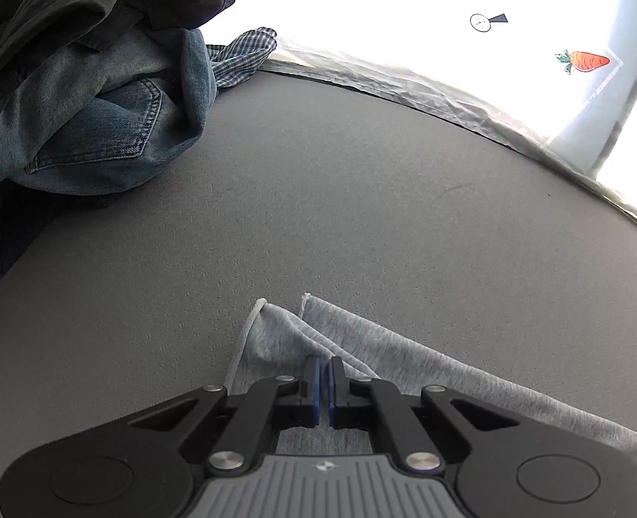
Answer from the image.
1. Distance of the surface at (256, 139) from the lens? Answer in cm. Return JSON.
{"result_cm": 34.5}
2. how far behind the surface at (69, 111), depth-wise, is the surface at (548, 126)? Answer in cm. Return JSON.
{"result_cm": 17.4}
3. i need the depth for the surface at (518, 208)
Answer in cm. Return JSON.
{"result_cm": 29.5}
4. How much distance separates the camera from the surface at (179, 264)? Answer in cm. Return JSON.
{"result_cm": 22.9}
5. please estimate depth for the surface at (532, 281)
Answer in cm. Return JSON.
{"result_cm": 23.3}
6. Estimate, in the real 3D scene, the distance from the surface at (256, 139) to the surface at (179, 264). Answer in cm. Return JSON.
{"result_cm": 18.2}
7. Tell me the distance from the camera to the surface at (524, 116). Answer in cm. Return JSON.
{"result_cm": 37.2}
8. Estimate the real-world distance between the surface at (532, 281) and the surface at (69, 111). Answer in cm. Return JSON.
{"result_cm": 39.9}
